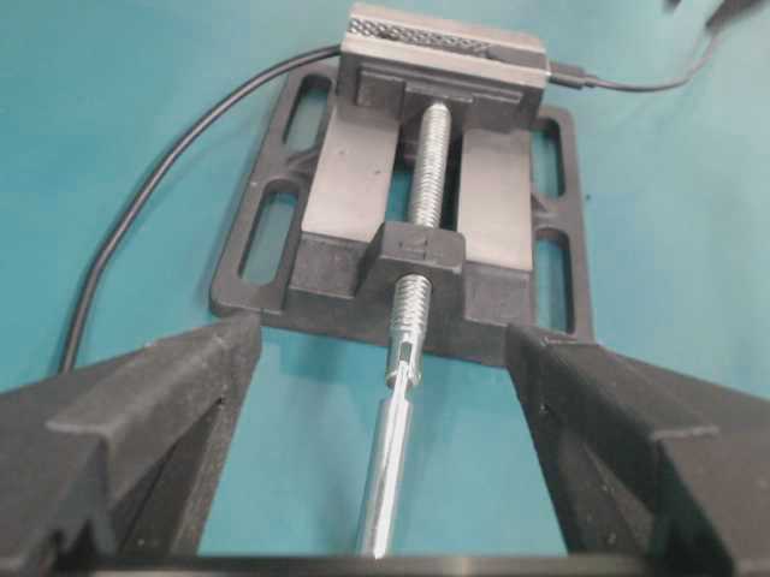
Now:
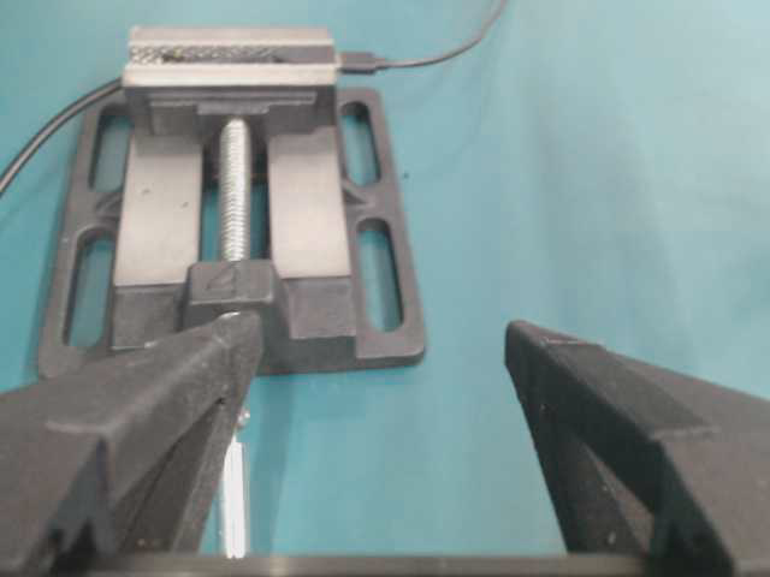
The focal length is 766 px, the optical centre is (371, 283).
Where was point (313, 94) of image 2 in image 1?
[519, 94]
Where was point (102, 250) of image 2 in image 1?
[284, 202]
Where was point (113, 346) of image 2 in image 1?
[291, 286]
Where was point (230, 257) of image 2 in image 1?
[421, 224]
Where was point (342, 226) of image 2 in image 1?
[527, 225]
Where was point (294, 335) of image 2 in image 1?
[467, 316]
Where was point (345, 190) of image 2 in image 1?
[532, 194]
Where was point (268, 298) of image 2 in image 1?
[457, 269]
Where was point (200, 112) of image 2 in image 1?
[408, 89]
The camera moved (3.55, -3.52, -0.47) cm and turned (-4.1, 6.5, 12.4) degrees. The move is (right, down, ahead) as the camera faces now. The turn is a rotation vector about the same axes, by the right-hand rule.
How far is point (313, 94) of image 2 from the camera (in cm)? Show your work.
In image 1: (519, 94)
Lens distortion: small
With the camera's turn undone = (519, 94) rotated by (4.1, -6.5, -12.4) degrees = (383, 19)
Shift in y = 19 - 94 = -75 px
Pixels from centre = 19 - 283 = -264 px
Depth = (focal length × move down - pixels from centre × move ahead) / shift = (766 × (-3.52) - (-264) × (-0.47)) / (-75) = (-2696.32 - 124.08) / (-75) = -2820.4 / (-75) = 37.6 cm
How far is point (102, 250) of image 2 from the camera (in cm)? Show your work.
In image 1: (284, 202)
Lens distortion: small
With the camera's turn undone = (284, 202) rotated by (4.1, -6.5, -12.4) degrees = (172, 175)
Shift in y = 175 - 250 = -75 px
Pixels from centre = 175 - 283 = -108 px
Depth = (focal length × move down - pixels from centre × move ahead) / shift = (766 × (-3.52) - (-108) × (-0.47)) / (-75) = (-2696.32 - 50.76) / (-75) = -2747.08 / (-75) = 36.6 cm
